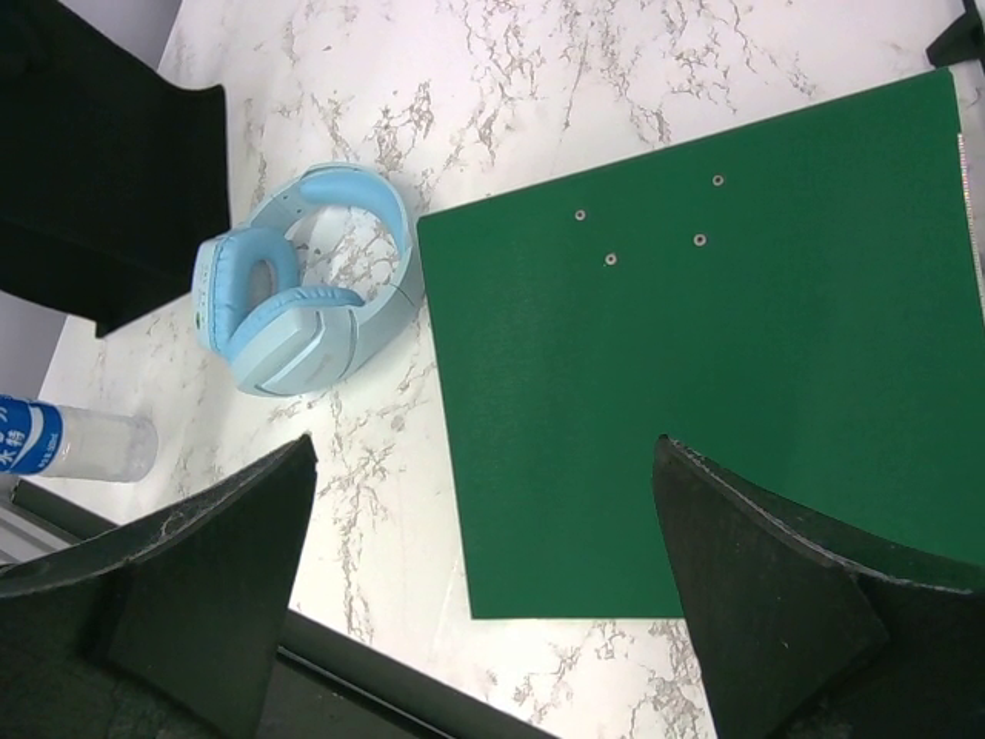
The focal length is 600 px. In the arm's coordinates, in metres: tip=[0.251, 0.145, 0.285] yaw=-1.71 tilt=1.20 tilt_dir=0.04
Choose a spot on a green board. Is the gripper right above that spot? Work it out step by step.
Green board: pixel (805, 347)
Spot straight below the gripper: (667, 514)
Offset right in the picture ≈ 0.091 m
Offset up in the picture ≈ 0.084 m
Picture right, in the arm's axes = (cos(yaw), sin(yaw)) = (cos(-1.71), sin(-1.71)) = (-0.139, -0.990)
Picture up, in the arm's axes = (-sin(yaw), cos(yaw)) = (0.990, -0.139)
Move = offset right × picture right + offset up × picture up = 0.091 × (-0.139, -0.990) + 0.084 × (0.990, -0.139) = (0.071, -0.102) m
Target = tip + move = (0.251, 0.145) + (0.071, -0.102) = (0.322, 0.043) m
Distance to move = √(0.071² + (-0.102)²) = 0.124 m
Lined up (within 0.02 m)? 0.124 ≥ 0.02, so no
